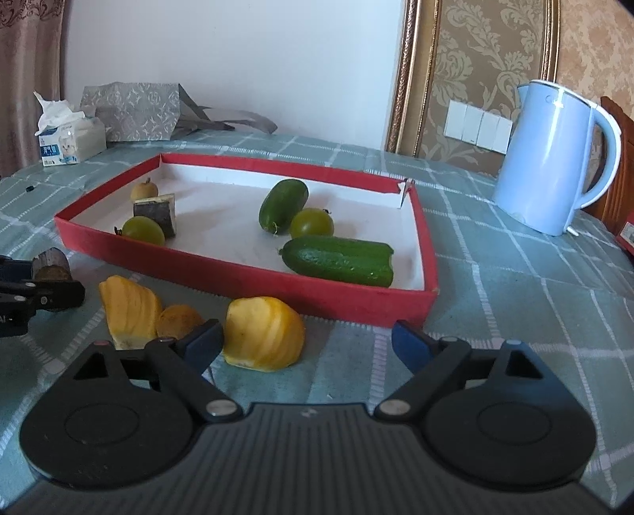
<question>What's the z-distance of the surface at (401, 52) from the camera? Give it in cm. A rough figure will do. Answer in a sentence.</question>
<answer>The depth of the surface at (401, 52) is 51 cm.</answer>
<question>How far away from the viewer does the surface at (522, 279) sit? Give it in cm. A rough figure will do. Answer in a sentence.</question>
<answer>The camera sees the surface at (522, 279) at a depth of 24 cm.</answer>
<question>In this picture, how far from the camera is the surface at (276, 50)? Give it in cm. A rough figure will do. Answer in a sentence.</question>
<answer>The distance between the lens and the surface at (276, 50) is 64 cm.</answer>
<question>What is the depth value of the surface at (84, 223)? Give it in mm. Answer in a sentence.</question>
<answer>The surface at (84, 223) has a depth from the camera of 232 mm.</answer>
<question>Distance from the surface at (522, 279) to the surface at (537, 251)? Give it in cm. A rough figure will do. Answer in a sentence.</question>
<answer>Measured point to point, the surface at (537, 251) and the surface at (522, 279) are 10 cm apart.</answer>
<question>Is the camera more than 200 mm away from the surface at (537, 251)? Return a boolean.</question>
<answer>true</answer>
